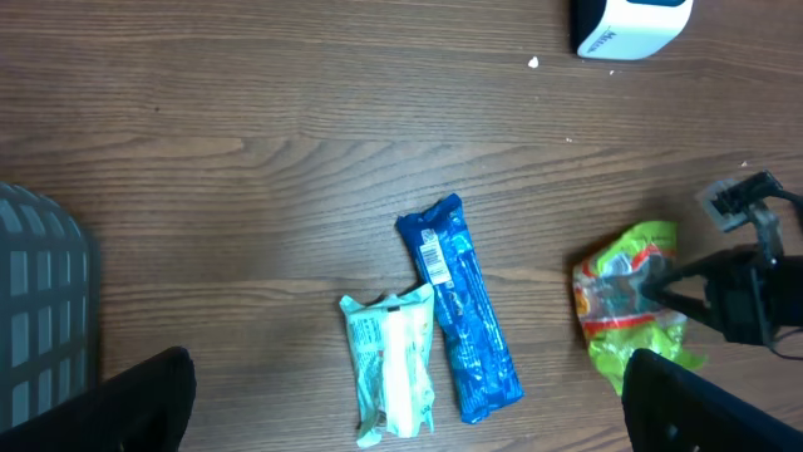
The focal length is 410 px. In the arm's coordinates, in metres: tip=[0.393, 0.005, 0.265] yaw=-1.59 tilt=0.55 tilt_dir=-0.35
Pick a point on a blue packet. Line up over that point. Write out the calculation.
Blue packet: pixel (433, 231)
Spot straight below the gripper: (339, 284)
Gap right in the image ≈ 0.078 m
Gap up in the image ≈ 0.048 m
Image right, in the arm's axes = (cos(yaw), sin(yaw)) = (cos(-1.59), sin(-1.59)) = (-0.019, -1.000)
Image up, in the arm's axes = (-sin(yaw), cos(yaw)) = (1.000, -0.019)
Move = gap right × image right + gap up × image up = 0.078 × (-0.019, -1.000) + 0.048 × (1.000, -0.019) = (0.047, -0.079) m
Goal = tip + move = (0.393, 0.005) + (0.047, -0.079) = (0.440, -0.074) m
Distance to move = √(0.047² + (-0.079)²) = 0.092 m
Lined up to begin with (within 0.02 m)? 0.092 ≥ 0.02, so no
